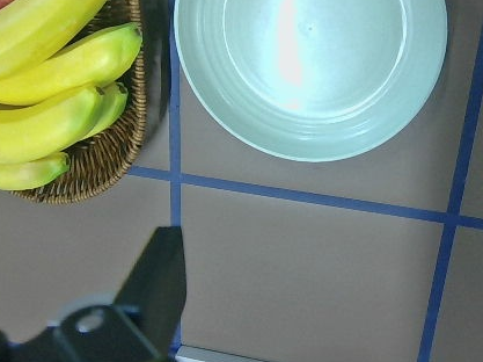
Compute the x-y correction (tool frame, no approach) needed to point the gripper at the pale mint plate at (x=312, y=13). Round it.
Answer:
1 cm left / 5 cm up.
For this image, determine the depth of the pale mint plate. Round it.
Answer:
40 cm.
